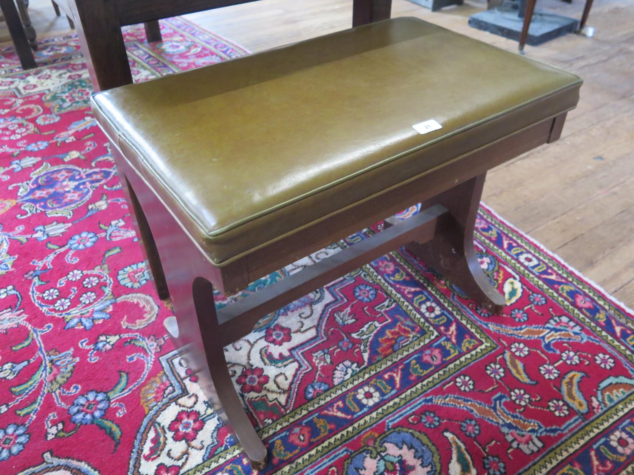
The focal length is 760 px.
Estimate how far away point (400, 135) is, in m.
0.848
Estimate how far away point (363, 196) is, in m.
0.834
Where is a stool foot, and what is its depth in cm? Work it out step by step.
Pixel: (461, 245)
Endpoints: (451, 188), (490, 311)
Span in pixels = √((490 − 451)² + (311 − 188)²) = 129 px
Physical span ≈ 20.2 cm
Depth = focal length × physical span ÷ span in pixels = 760 × 20.2 ÷ 129 = 119.0 cm
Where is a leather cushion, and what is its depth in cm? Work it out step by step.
Pixel: (320, 124)
Endpoints: (130, 162), (579, 78)
Span in pixels = √((579 − 130)² + (162 − 78)²) = 457 px
Physical span ≈ 53.2 cm
Depth = focal length × physical span ÷ span in pixels = 760 × 53.2 ÷ 457 = 88.5 cm
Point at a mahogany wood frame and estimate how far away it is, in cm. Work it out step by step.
Pixel: (241, 315)
Endpoints: (165, 321), (558, 135)
Span in pixels = √((558 − 165)² + (321 − 135)²) = 435 px
Physical span ≈ 56.9 cm
Depth = focal length × physical span ÷ span in pixels = 760 × 56.9 ÷ 435 = 99.4 cm
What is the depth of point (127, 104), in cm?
90.8
